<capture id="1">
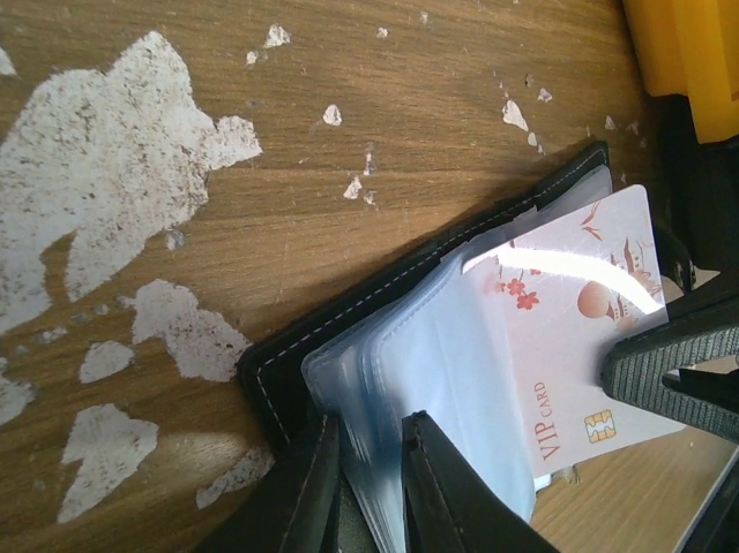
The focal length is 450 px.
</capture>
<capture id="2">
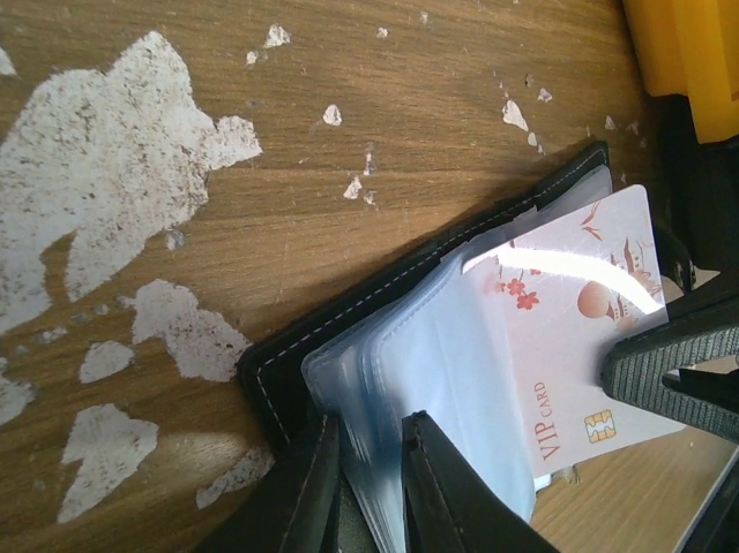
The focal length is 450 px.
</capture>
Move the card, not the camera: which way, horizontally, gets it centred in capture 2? Left
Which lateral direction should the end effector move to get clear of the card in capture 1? Left
